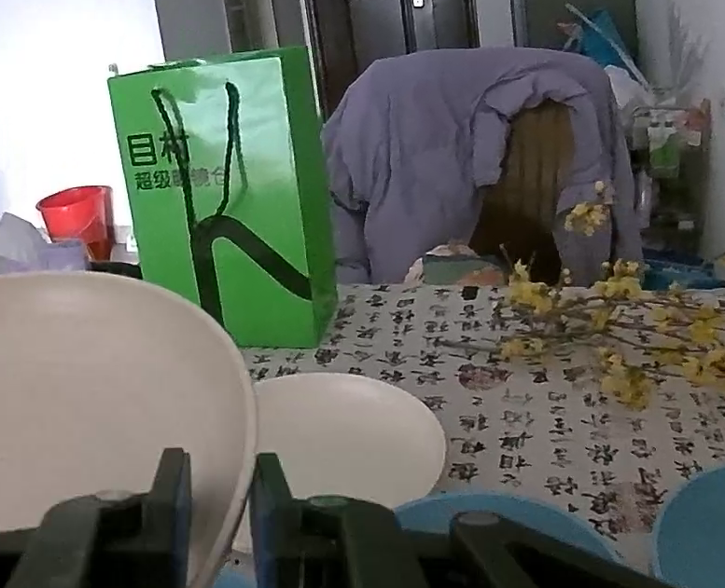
### In terms of distance from the camera, by what margin does pixel (660, 141) exceed pixel (299, 458)?
roughly 4.5ft

### In terms of distance from the camera, by what margin does pixel (74, 55) exceed pixel (531, 223)?
roughly 5.3ft

### In terms of distance from the camera, by what margin does pixel (287, 332) exceed pixel (714, 417)?
roughly 0.5ft

### what is distance of pixel (425, 84) to the camera
roughly 4.1ft

### How far is pixel (425, 84) away from pixel (299, 458)?
roughly 3.0ft

